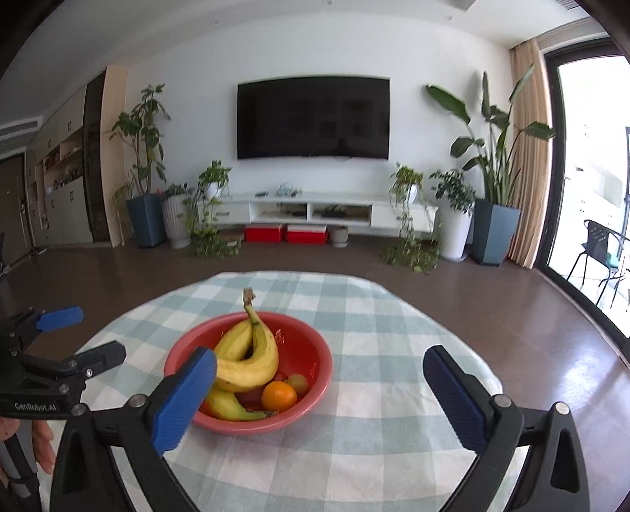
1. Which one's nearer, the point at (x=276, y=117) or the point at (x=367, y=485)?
The point at (x=367, y=485).
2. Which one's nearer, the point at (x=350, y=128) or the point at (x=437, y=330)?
The point at (x=437, y=330).
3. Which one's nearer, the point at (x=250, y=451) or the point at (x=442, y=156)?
The point at (x=250, y=451).
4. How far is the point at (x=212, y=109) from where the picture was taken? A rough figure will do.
About 2.0 meters.
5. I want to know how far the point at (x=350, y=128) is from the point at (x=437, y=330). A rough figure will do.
About 2.0 meters.
